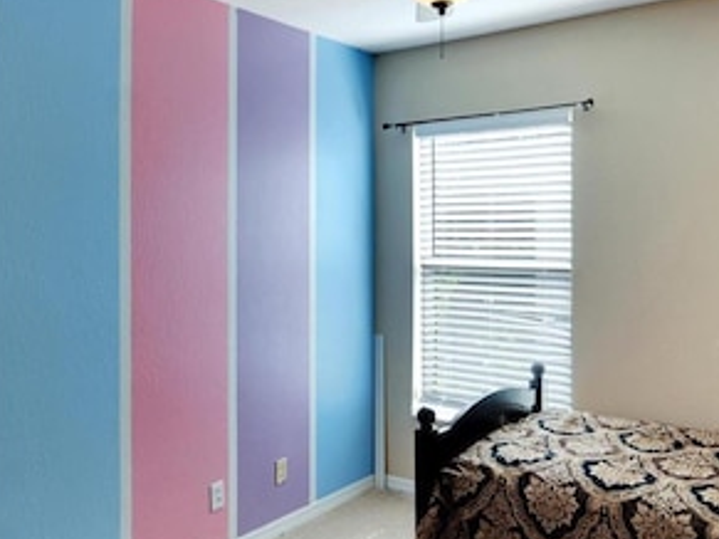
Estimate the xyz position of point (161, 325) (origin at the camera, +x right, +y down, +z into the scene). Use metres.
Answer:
(-0.80, 0.22, 3.08)

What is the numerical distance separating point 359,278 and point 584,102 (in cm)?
152

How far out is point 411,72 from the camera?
13.3ft

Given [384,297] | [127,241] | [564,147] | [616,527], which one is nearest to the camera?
[616,527]

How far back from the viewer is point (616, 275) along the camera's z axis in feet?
11.2

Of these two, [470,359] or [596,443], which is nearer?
[596,443]

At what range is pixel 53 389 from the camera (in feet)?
8.89

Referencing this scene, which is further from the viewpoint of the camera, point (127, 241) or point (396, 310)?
point (396, 310)

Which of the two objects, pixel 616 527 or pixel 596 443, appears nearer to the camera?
pixel 616 527

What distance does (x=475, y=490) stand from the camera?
8.77 ft

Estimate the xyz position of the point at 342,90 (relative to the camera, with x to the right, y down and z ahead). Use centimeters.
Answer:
(-9, -97, 399)

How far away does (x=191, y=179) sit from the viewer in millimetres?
3175

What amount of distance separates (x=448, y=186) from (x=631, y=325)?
1.20 m

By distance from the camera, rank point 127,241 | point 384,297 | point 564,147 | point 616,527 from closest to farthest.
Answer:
point 616,527
point 127,241
point 564,147
point 384,297

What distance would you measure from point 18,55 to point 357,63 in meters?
1.96

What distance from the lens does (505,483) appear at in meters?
2.62

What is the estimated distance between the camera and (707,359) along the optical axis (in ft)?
10.5

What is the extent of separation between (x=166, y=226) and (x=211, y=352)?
597mm

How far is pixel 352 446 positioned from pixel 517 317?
116 cm

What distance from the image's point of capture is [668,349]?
3293mm

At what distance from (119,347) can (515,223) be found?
1.98 meters

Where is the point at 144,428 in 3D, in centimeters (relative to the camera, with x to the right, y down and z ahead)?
(-85, 63, 303)

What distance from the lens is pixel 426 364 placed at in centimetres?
414
